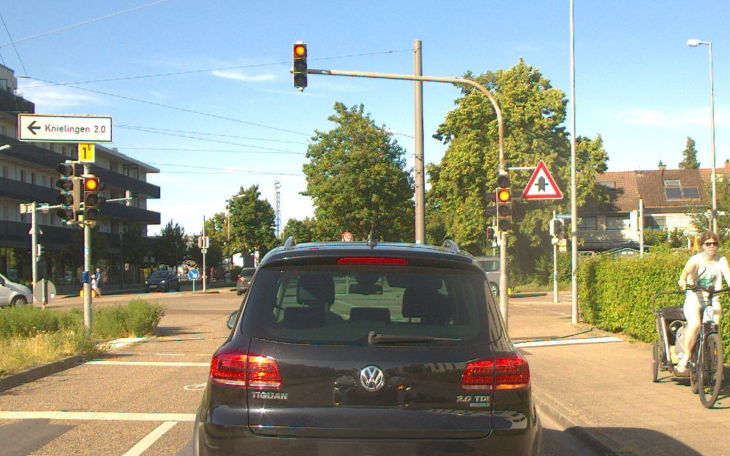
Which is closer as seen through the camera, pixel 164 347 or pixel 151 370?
pixel 151 370

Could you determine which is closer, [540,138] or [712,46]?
[712,46]

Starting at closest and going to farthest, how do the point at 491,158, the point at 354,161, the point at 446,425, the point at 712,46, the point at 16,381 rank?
1. the point at 446,425
2. the point at 16,381
3. the point at 712,46
4. the point at 491,158
5. the point at 354,161

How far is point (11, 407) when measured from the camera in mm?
10695

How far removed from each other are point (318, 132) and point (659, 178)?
2708 centimetres

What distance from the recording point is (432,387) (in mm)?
4713

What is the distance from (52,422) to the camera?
960 centimetres

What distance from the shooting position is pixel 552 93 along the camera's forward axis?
49549 millimetres

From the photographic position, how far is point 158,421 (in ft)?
32.3

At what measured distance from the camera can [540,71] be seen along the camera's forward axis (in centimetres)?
5247

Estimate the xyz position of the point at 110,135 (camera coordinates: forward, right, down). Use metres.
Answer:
(19.54, -5.01, -1.74)

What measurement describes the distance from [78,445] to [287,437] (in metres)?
4.45

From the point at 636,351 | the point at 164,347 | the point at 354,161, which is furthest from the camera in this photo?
the point at 354,161

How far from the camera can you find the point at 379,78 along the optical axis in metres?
19.8

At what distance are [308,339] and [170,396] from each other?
7.40 meters

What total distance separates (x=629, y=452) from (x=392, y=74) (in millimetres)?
12936

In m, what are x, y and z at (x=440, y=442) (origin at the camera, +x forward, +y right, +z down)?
(4.76, 0.37, 1.00)

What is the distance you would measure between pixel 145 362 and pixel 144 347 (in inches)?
127

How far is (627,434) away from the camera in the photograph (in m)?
8.49

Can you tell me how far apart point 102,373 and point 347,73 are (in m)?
8.12

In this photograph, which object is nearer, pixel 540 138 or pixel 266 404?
pixel 266 404

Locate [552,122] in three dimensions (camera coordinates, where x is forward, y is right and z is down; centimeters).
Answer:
(4924, 946, -507)

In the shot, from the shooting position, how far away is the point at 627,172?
3028 inches
